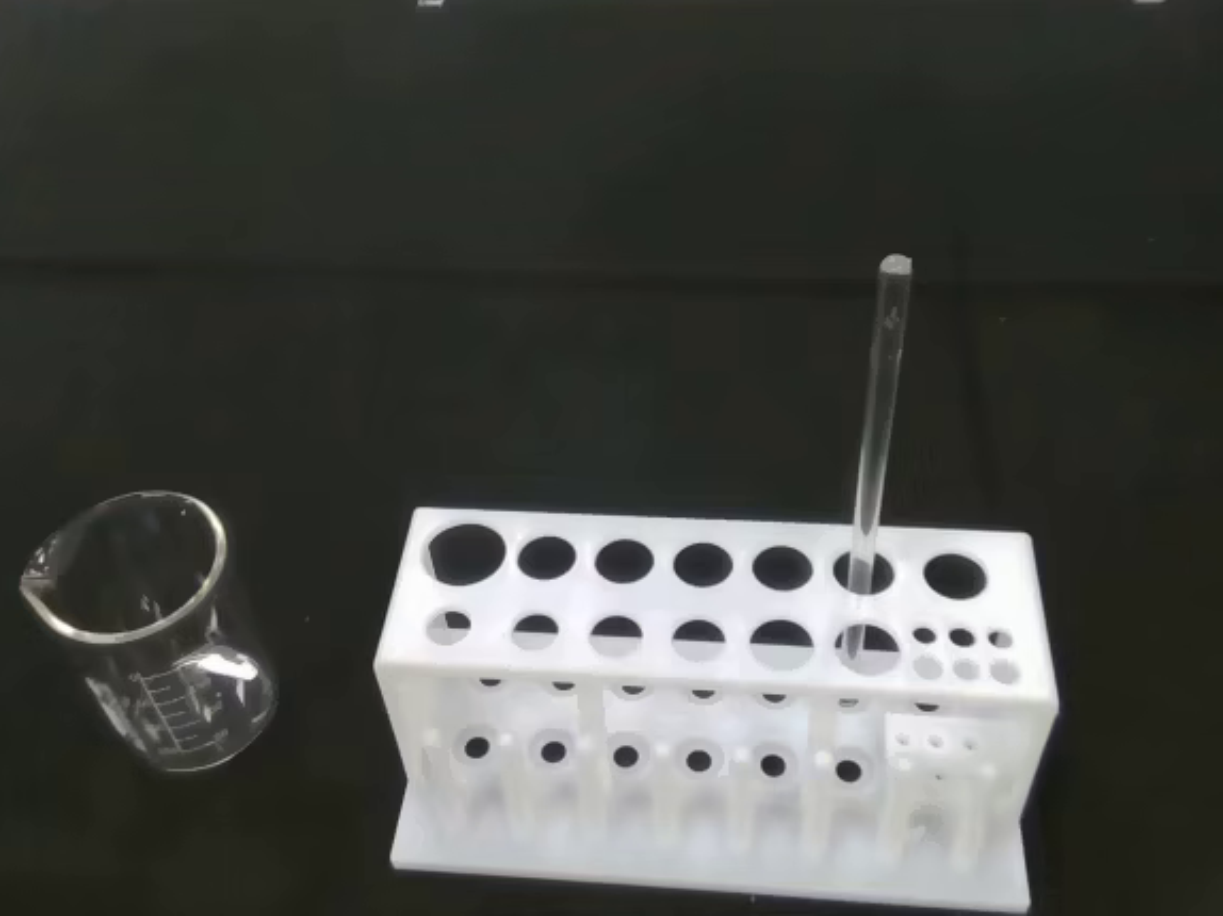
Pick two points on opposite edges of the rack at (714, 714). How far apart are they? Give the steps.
Physical size ≈ 22.6 cm
Opposite edges: (378, 682), (1050, 724)
Apparent size = sqrt((1050 - 378)^2 + (724 - 682)^2) = 673 px
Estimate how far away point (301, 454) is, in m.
0.64
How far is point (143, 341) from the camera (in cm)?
70.3
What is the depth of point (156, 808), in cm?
51.0
